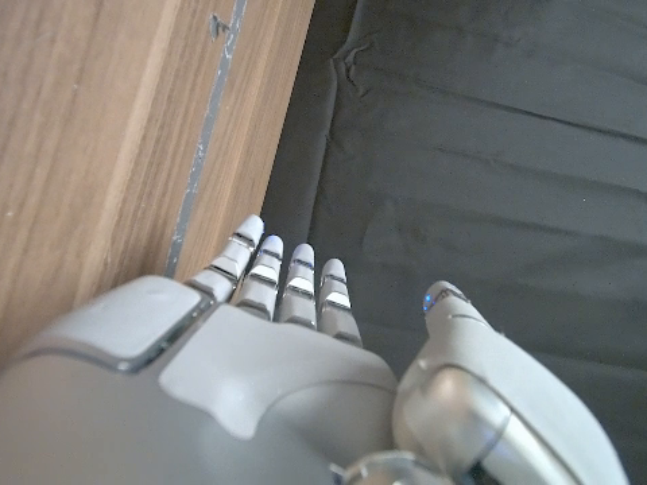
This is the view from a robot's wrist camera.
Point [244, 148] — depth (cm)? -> 34.4 cm
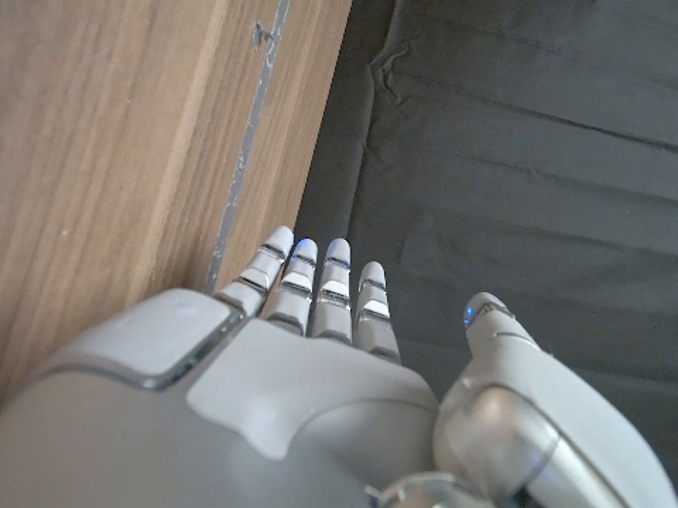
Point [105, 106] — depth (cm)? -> 12.2 cm
